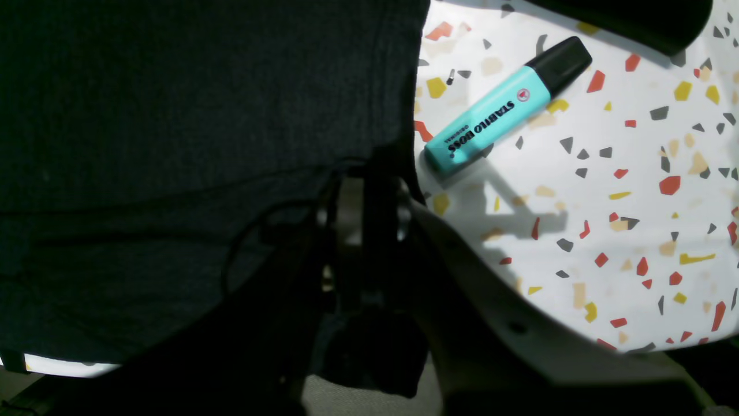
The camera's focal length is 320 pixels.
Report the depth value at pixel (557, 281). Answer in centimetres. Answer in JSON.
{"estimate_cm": 21.0}
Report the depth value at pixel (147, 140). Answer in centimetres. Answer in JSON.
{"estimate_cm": 18.9}
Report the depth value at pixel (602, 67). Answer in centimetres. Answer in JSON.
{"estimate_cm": 20.0}
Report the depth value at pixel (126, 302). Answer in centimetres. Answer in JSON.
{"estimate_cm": 19.6}
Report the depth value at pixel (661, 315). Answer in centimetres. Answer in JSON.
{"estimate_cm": 21.5}
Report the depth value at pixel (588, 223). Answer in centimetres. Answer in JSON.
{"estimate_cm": 20.8}
